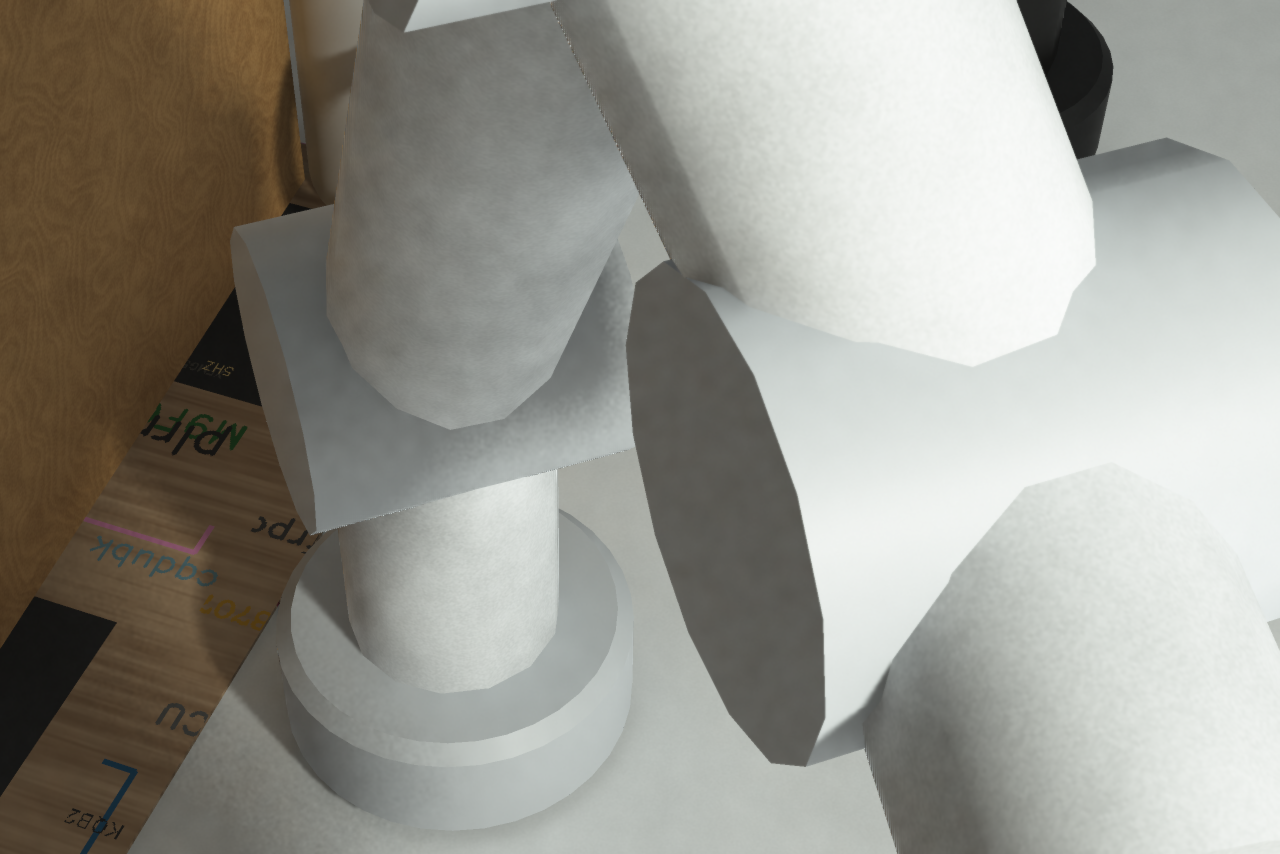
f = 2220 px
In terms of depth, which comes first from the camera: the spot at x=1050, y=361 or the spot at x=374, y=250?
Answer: The spot at x=1050, y=361
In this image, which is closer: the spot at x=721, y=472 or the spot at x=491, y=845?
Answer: The spot at x=721, y=472
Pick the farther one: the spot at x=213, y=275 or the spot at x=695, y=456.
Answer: The spot at x=213, y=275
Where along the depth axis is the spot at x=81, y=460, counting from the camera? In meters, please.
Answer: Approximately 0.599 meters
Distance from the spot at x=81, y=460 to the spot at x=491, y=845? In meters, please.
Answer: Approximately 0.158 meters
